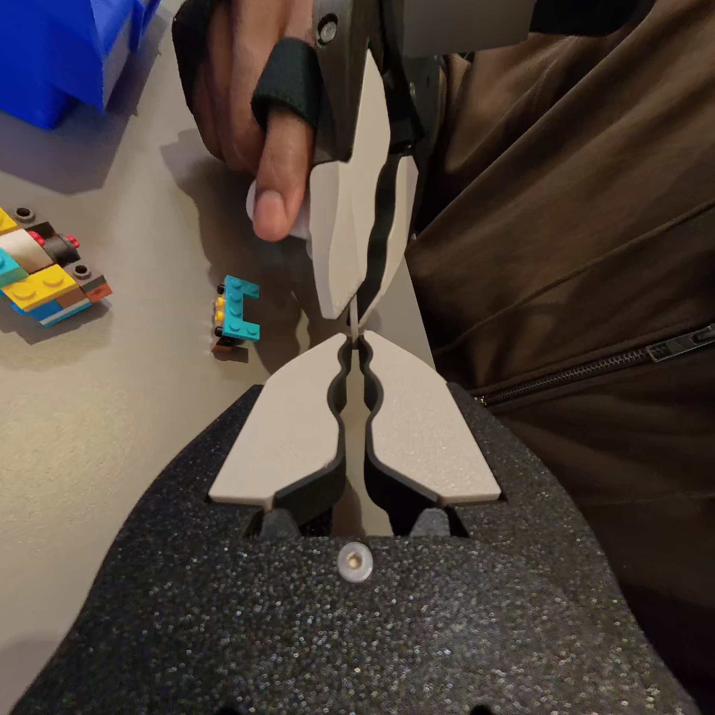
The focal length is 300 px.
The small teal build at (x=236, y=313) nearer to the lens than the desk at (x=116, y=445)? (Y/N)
N.

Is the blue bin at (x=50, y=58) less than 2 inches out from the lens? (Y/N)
N.

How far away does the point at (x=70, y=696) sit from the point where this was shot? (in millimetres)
37 millimetres.

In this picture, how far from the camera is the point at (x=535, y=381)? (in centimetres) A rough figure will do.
24 centimetres.

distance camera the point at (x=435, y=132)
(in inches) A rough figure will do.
12 inches.

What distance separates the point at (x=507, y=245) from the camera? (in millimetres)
251 millimetres.

